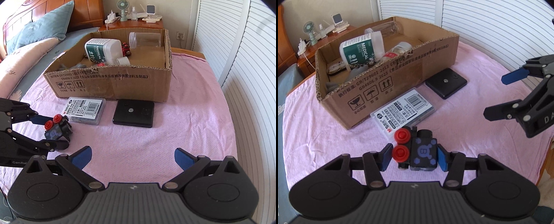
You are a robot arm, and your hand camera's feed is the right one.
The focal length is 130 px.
Operator: Is the cardboard box at pixel (388, 80) nearer the camera than the surface at (522, 91), or is it the reverse?
Robot: It's the cardboard box at pixel (388, 80).
Operator: depth of the little black toy block at pixel (417, 152)
Robot: Approximately 13.1 cm.
Operator: What's the distance to the surface at (313, 46) from the camera position?
Robot: It's roughly 59.9 cm from the lens.
Operator: Has the surface at (391, 93) got more than 10 cm of space between it and the camera? Return a boolean.
Robot: true
Operator: what depth is the surface at (410, 126) at
Robot: Its depth is about 17.9 cm.
Operator: What's the distance to the surface at (411, 75) from the camera position?
Robot: Roughly 19.2 cm.
Operator: how far is it the cardboard box at pixel (388, 80) to the little black toy block at pixel (417, 152)
Robot: That's roughly 10.2 cm.
Operator: How far back from the lens is the surface at (372, 122)?
Robot: The depth is 19.0 cm.
